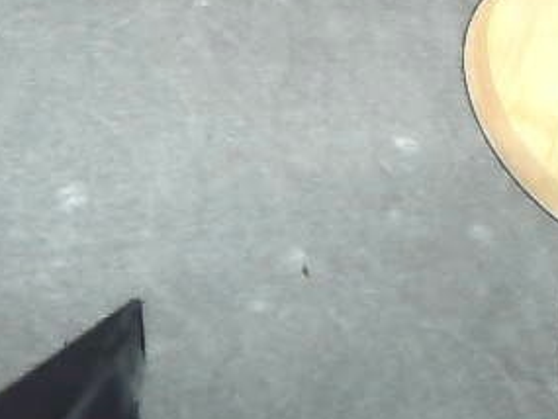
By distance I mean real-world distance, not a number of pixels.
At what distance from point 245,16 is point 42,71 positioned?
8.3cm

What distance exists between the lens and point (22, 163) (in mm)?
300

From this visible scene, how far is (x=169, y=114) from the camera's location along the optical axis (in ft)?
1.058

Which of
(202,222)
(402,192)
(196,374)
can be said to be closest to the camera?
(196,374)

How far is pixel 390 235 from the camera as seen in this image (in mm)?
323

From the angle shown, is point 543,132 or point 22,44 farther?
point 543,132

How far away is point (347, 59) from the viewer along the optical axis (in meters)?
0.356

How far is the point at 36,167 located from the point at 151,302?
0.060m

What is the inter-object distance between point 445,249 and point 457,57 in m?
0.093

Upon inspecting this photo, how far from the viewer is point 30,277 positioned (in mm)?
284

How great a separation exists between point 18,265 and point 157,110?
0.073m

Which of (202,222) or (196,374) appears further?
(202,222)

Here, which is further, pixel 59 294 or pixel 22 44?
pixel 22 44

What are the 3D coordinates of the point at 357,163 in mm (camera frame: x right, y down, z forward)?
(29, -17, 334)

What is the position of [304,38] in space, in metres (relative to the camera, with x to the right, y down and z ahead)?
(0.010, -0.069, 0.356)

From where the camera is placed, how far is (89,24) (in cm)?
33.1

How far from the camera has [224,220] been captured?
1.015ft

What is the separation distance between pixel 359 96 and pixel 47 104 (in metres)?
0.117

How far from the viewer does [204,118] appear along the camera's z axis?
32.6cm

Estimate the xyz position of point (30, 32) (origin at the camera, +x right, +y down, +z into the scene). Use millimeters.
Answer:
(-89, -64, 323)

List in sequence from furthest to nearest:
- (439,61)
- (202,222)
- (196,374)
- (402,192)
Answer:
1. (439,61)
2. (402,192)
3. (202,222)
4. (196,374)

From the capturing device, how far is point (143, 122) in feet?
1.045

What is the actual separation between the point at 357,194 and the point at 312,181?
0.69 inches
